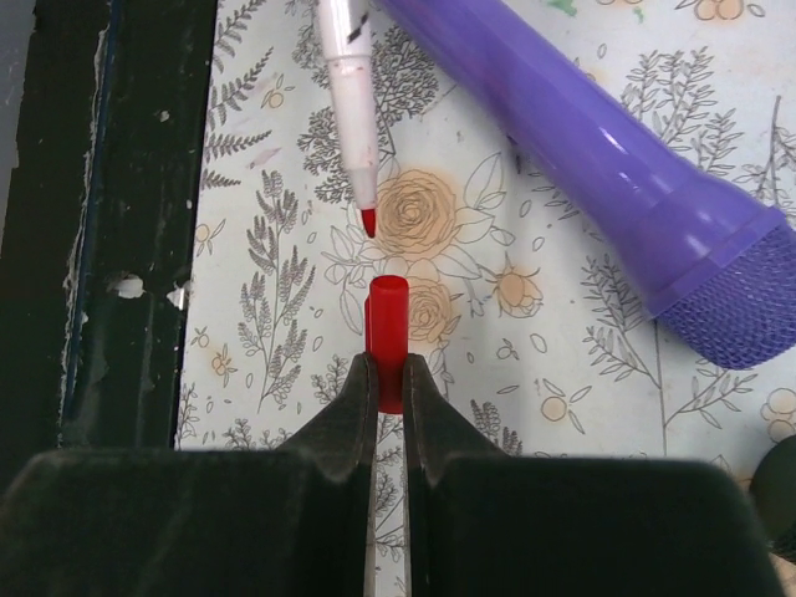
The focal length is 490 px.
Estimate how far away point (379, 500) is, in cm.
20.0
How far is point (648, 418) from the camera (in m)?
0.178
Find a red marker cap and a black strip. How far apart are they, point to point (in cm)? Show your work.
Red marker cap: pixel (388, 301), depth: about 13.1 cm
Black strip: pixel (54, 131), depth: about 26.6 cm
Difference in the image plane: about 21.0 cm
Depth difference = 26.6 - 13.1 = 13.5 cm
Total distance = sqrt(difference in the image plane^2 + depth difference^2) = sqrt(21.0^2 + 13.5^2) = 25.0 cm
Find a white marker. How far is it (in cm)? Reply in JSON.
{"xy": [343, 21], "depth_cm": 8.9}
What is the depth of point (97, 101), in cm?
26.1
